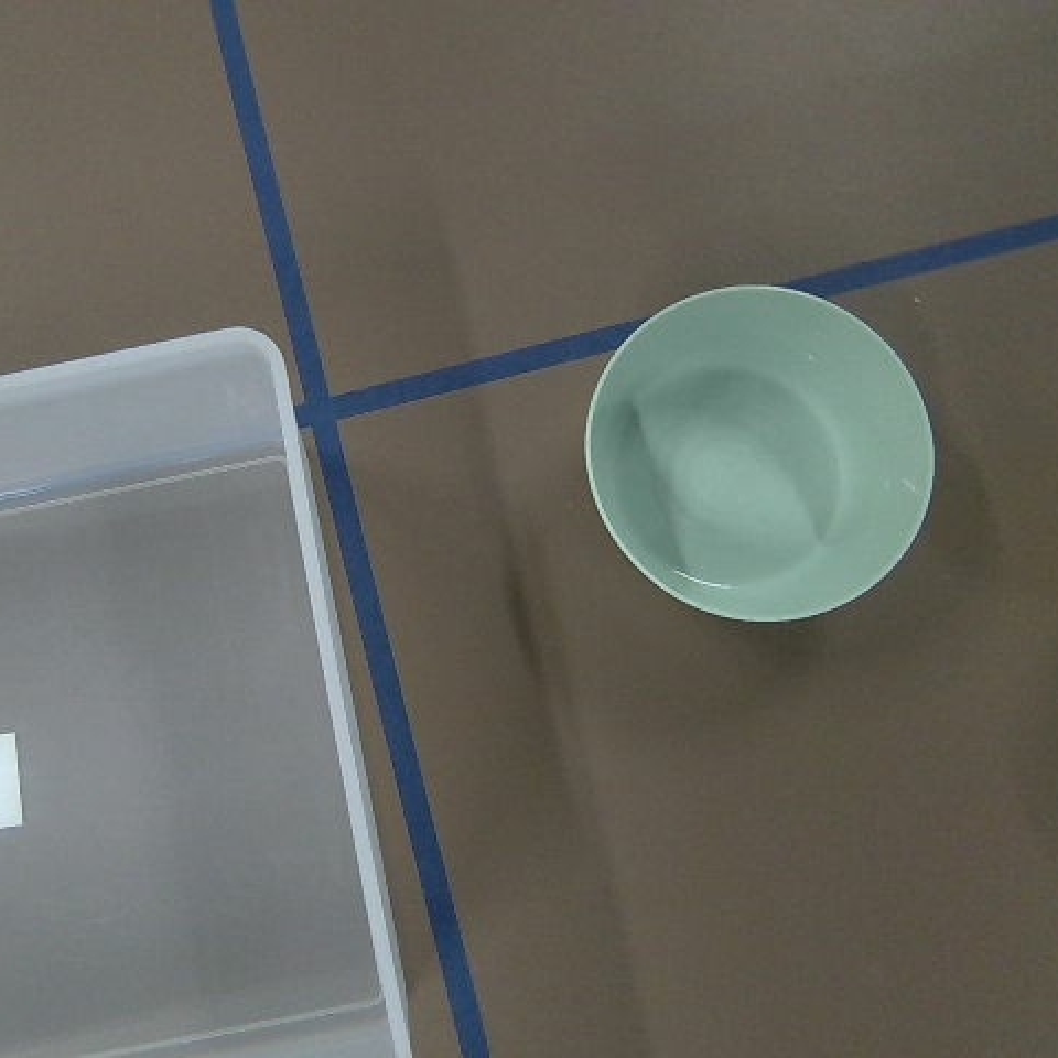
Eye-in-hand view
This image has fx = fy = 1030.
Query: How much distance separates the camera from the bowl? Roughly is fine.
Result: 40 cm
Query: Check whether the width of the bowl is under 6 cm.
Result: nope
